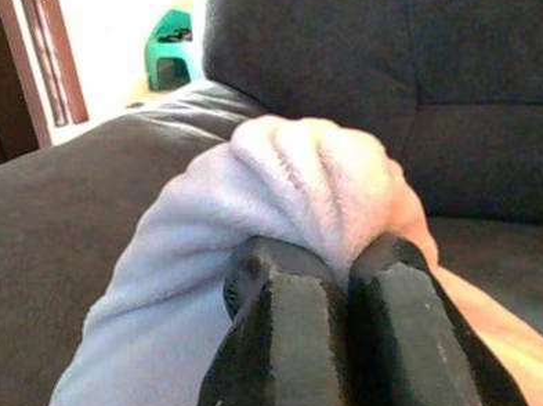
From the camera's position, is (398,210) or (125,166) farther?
(125,166)

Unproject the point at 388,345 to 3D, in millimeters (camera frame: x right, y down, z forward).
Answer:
(14, 17, 66)

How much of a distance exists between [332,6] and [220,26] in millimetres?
147

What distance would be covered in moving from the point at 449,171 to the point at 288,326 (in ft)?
1.768

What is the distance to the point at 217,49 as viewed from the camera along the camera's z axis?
0.685 meters

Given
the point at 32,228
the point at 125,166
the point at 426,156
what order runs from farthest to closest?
the point at 426,156 > the point at 125,166 > the point at 32,228

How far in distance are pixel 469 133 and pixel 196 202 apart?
1.644 ft

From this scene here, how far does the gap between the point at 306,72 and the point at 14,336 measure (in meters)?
0.415

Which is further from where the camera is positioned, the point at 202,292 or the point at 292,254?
the point at 202,292

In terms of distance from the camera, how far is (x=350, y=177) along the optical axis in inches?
3.81

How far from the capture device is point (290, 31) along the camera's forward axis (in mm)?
618

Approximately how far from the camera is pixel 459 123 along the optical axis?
56.2cm

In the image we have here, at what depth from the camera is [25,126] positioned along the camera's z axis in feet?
3.631

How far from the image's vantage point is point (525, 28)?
0.534 meters

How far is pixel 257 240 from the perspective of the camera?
3.72 inches

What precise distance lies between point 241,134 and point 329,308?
48 mm

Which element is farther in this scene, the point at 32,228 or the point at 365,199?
the point at 32,228

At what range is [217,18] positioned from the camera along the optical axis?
2.224ft

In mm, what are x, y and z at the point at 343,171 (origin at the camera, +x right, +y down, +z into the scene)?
(13, -5, 98)

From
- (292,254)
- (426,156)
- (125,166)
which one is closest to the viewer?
(292,254)

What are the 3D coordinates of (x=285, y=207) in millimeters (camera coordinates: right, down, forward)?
(2, 1, 94)

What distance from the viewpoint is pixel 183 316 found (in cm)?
11.6

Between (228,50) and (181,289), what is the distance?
58.9 centimetres
